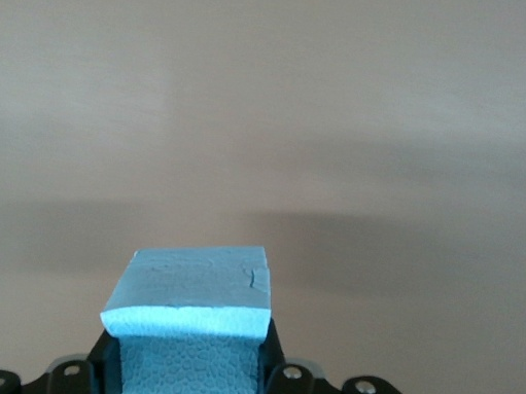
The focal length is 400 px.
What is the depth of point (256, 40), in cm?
31.4
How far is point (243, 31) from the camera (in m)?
0.313
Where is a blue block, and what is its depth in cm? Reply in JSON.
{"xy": [187, 311], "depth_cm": 13.4}
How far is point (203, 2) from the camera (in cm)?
31.1
